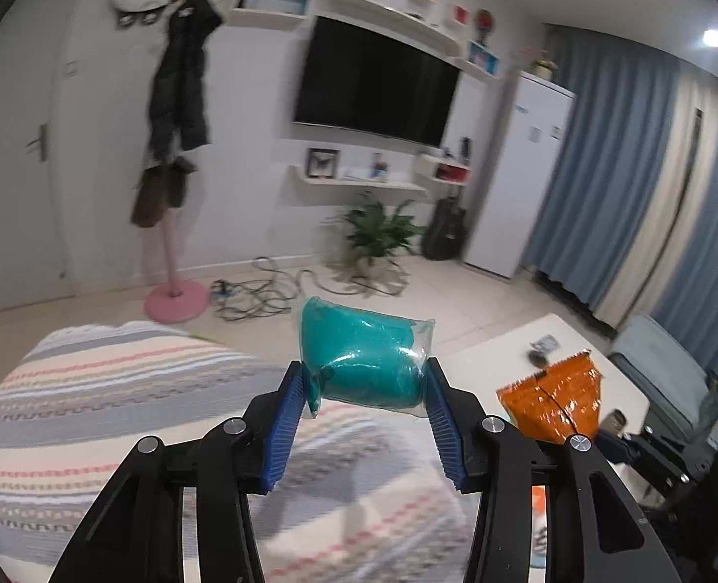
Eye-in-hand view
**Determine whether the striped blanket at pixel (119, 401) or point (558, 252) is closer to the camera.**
The striped blanket at pixel (119, 401)

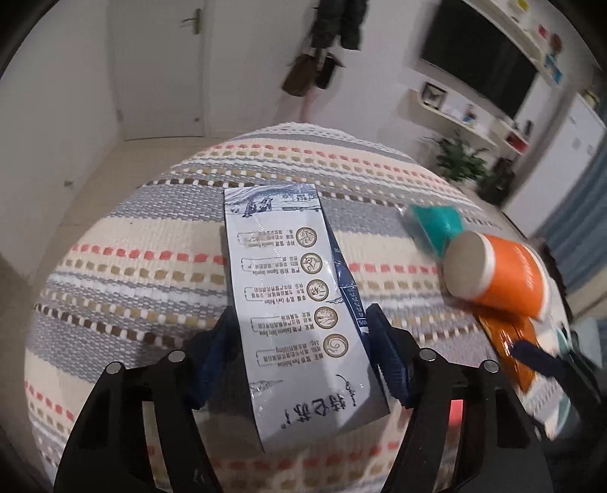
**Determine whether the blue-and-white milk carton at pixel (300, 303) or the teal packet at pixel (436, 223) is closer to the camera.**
The blue-and-white milk carton

